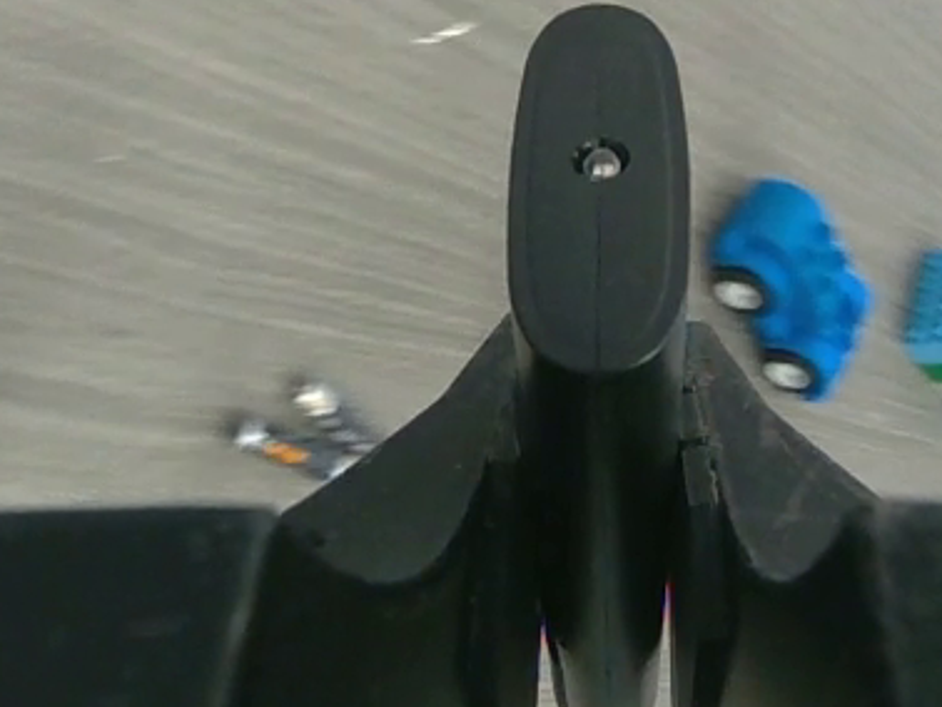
(1) Jaw opening for the blue toy car in millimetres? Digits only.
Solution: 52
(2) If you measured the blue toy car with a tape, what would you get along its longest side in millimetres? Digits only.
Solution: 89
(3) Tell me the distance between the camera and the blue toy car. In millimetres, please. Digits only.
Solution: 455
